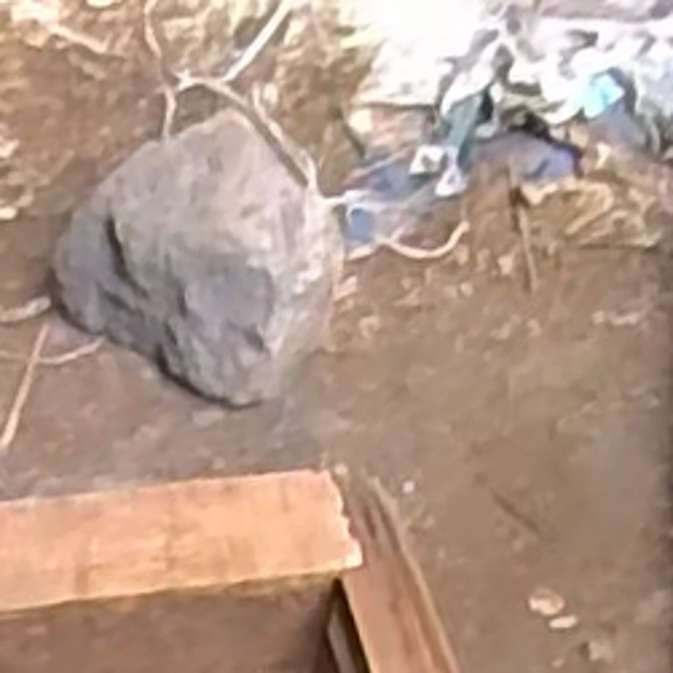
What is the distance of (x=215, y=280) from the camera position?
626mm

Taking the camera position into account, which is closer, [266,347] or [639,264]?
[266,347]

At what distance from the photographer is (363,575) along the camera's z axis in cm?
48.9

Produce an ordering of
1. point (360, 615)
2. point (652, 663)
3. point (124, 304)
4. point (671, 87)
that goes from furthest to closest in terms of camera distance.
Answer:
point (671, 87) → point (124, 304) → point (652, 663) → point (360, 615)

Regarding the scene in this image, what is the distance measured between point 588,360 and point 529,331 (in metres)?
0.027

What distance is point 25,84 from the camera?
2.627ft

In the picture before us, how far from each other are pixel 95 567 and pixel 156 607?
0.84 inches

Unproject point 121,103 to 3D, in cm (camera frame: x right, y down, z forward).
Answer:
(-9.9, -10.7, 78.6)

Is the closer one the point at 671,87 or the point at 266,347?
the point at 266,347

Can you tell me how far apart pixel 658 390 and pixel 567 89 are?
0.495 ft

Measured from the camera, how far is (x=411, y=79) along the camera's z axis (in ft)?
2.541

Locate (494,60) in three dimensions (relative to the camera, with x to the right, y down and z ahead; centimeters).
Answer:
(6.9, -12.0, 74.7)

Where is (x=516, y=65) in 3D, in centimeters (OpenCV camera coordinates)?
(7.7, -11.5, 73.2)

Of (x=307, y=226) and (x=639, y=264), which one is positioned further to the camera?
(x=639, y=264)

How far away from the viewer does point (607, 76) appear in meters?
0.737

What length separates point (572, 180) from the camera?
73.2 cm

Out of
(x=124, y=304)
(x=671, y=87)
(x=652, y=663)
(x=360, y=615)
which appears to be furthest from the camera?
(x=671, y=87)

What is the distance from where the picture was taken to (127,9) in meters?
0.832

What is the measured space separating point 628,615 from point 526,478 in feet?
0.229

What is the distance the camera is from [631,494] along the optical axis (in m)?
0.627

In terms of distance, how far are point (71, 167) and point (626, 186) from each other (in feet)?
0.792

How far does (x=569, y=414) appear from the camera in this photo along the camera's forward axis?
2.144ft

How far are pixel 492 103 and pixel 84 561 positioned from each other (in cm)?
34.2
